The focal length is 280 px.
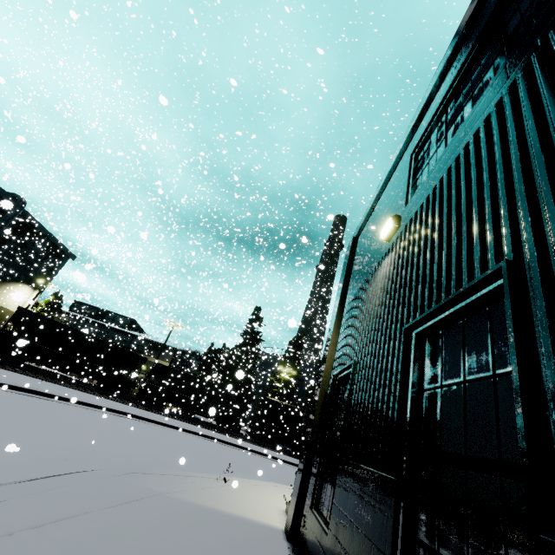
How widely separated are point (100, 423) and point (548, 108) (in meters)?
16.3

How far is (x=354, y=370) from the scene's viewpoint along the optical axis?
4961 mm

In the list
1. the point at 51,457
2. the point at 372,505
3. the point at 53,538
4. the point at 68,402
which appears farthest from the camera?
the point at 68,402

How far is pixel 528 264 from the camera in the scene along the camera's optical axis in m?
1.81

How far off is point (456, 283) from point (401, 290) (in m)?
1.34

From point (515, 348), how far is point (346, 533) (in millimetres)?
3187

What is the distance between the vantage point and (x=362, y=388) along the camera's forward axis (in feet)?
14.2

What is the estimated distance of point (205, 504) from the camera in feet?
19.2

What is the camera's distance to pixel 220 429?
28.4 m

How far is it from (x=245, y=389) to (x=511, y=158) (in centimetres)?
4588

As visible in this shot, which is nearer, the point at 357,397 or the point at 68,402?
the point at 357,397

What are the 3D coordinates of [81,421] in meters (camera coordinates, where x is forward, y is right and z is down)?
(11.33, -8.02, 5.89)

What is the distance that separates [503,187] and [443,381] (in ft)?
5.81

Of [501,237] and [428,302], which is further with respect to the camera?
[428,302]

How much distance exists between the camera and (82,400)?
611 inches

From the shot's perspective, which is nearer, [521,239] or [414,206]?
[521,239]

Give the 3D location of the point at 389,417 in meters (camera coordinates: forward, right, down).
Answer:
(3.11, 1.26, 1.57)

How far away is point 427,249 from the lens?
3434mm

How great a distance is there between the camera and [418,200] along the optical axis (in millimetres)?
4312

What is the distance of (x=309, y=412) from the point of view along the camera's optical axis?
30781 mm

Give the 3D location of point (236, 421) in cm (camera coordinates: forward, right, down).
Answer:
(3288, -488, 1700)

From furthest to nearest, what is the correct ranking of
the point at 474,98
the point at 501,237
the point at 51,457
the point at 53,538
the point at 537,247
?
the point at 51,457 → the point at 474,98 → the point at 53,538 → the point at 501,237 → the point at 537,247

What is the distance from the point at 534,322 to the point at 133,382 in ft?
112
